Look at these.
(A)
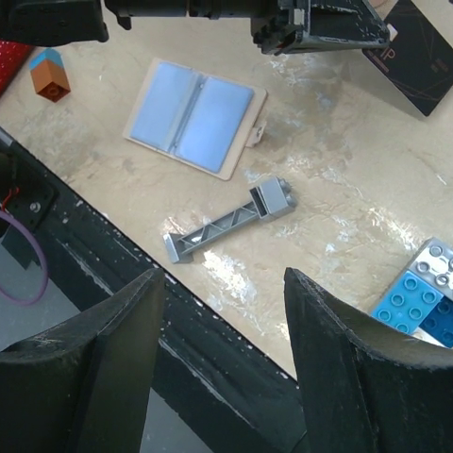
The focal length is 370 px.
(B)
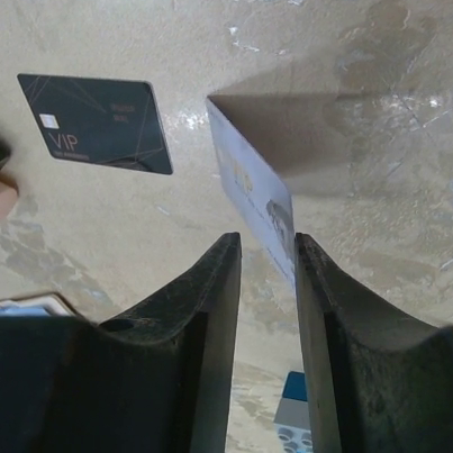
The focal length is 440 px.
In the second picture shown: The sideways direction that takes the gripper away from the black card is right.
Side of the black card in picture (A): right.
